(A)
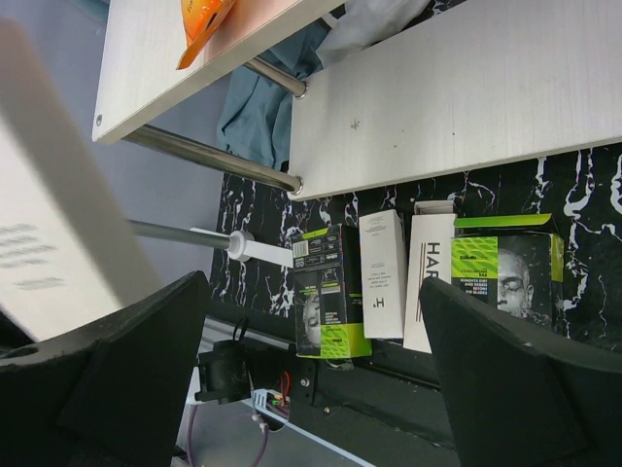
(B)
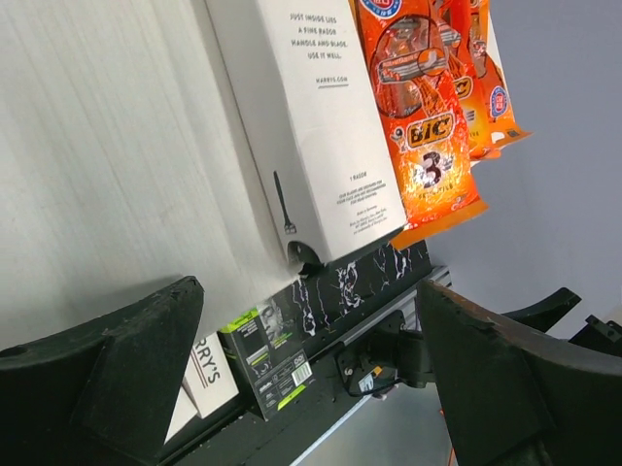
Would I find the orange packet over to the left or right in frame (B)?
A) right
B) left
A
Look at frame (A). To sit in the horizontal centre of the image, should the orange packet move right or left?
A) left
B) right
B
